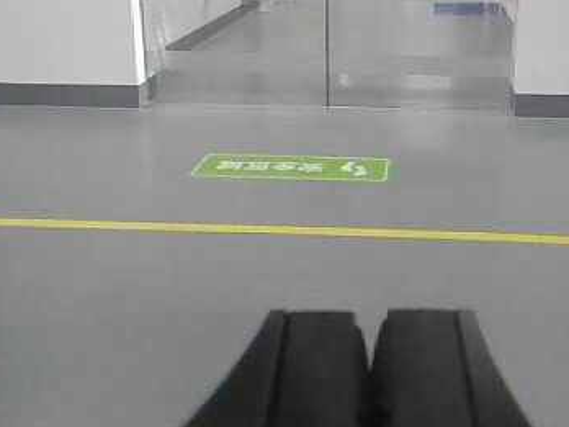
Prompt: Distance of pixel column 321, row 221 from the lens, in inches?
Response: 102.0in

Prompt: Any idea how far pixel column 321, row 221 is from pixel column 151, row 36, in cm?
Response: 173.1cm

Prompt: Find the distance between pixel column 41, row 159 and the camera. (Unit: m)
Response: 3.266m

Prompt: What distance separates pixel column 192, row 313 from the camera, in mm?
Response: 2079mm

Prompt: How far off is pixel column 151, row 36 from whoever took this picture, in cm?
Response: 389.0cm

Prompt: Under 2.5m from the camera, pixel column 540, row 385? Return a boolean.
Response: true

